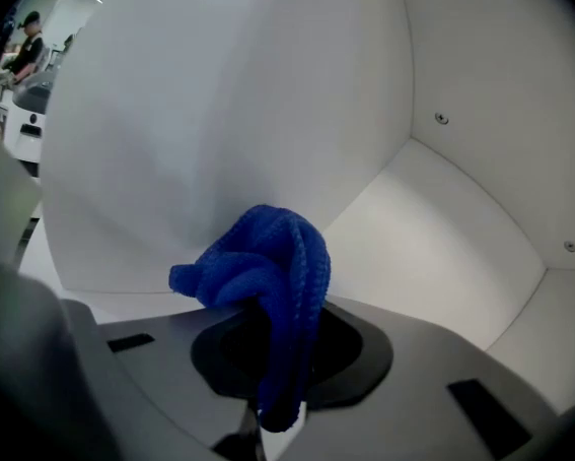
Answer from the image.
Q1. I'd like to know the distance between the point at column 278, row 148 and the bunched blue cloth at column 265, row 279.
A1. 72 mm

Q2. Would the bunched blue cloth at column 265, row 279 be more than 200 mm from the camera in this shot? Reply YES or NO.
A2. NO

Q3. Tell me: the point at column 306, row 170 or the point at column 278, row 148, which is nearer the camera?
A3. the point at column 278, row 148

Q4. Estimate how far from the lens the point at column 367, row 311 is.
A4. 74 mm

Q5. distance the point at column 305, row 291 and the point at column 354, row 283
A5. 127 mm

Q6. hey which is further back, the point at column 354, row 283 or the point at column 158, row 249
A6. the point at column 354, row 283

